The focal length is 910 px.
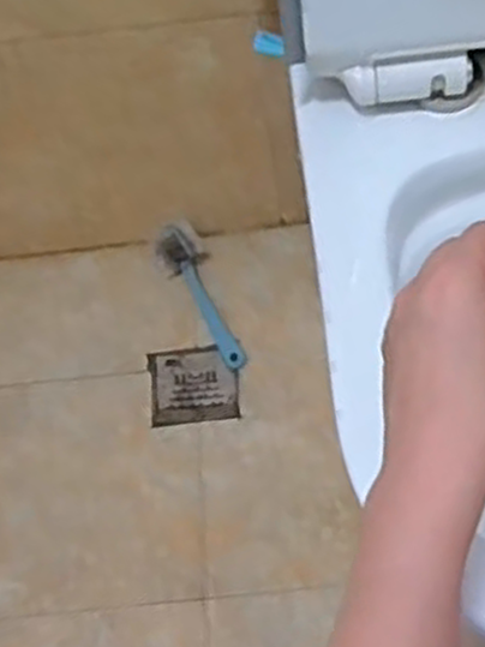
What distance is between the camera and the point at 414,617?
34.2 centimetres

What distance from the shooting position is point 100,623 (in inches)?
35.91

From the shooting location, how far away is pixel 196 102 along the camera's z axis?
1.022 metres

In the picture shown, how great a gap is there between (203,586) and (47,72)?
0.546 metres

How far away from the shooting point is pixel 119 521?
0.983m

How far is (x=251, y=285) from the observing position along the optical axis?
44.28 inches

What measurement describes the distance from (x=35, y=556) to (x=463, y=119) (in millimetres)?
612

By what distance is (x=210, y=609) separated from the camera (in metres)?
0.909

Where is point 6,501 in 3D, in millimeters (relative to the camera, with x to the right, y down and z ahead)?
(-261, 198, 1005)

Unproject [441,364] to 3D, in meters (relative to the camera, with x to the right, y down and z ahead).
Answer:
(0.083, 0.018, 0.381)

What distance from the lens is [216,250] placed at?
46.25 inches

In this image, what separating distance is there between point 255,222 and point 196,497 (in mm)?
341

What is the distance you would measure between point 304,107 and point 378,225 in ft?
0.404

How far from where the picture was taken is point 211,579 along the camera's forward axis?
0.927 m

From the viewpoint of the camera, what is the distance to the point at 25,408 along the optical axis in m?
1.074

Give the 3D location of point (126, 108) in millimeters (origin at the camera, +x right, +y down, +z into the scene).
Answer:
(-120, -218, 1030)

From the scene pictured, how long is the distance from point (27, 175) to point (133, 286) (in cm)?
17.2
